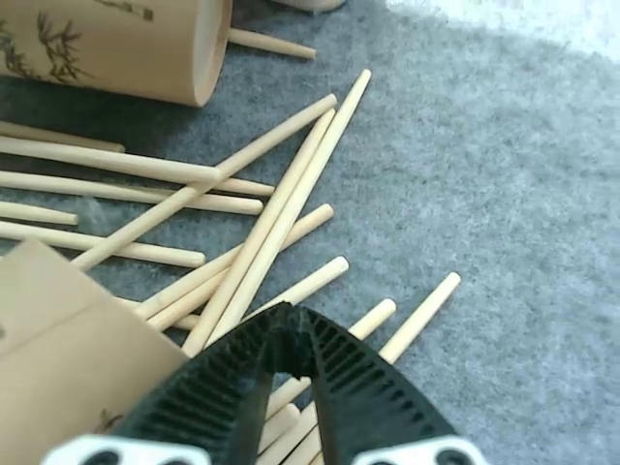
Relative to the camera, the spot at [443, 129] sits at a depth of 6.9 inches.
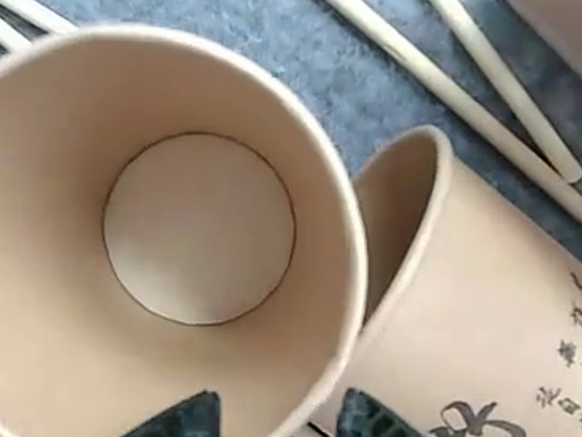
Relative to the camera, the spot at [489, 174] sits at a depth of 8.1 inches.
